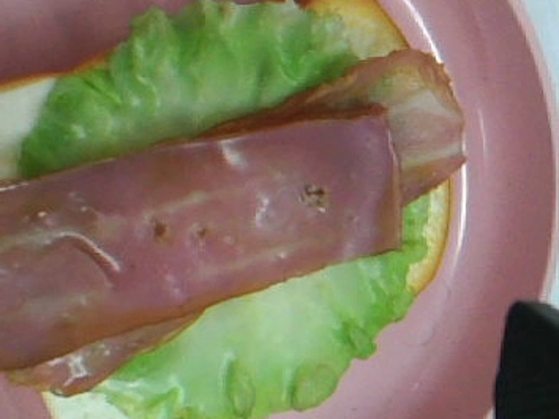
Is it false or true that the lettuce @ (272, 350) lies on the side of the bacon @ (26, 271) opposite the right?
Answer:
false
Drawing a vertical divider line midway between the bacon and the lettuce, which side of it is the bacon on, right or left?
Answer:
left
Zoomed in at the top of this image and scrolling down, which of the lettuce or the bacon comes into view first?
Answer:
the bacon
